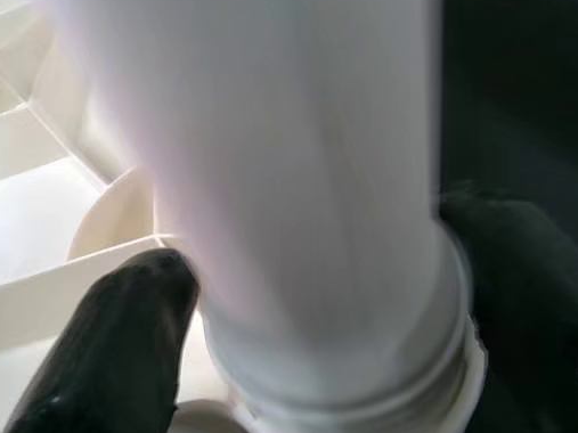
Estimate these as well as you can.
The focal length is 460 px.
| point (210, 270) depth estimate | 74 millimeters. |
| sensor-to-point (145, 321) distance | 69 millimeters. |
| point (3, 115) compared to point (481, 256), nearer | Point (481, 256). |
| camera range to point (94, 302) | 72 millimeters. |
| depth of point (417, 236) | 70 millimeters. |
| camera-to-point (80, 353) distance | 62 millimeters. |
